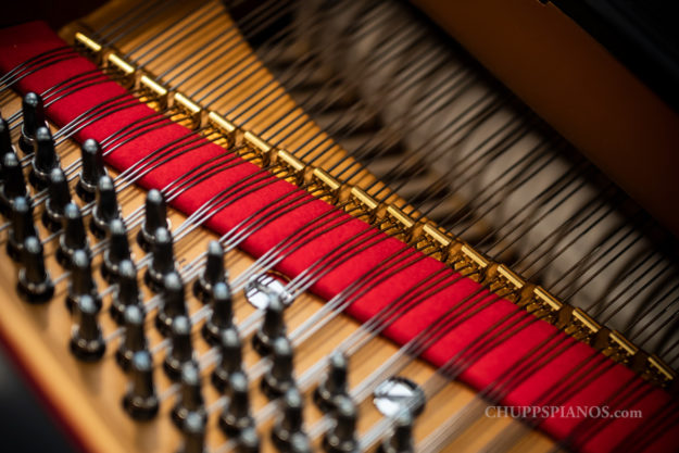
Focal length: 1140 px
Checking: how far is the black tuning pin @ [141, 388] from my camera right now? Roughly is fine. around 45 centimetres
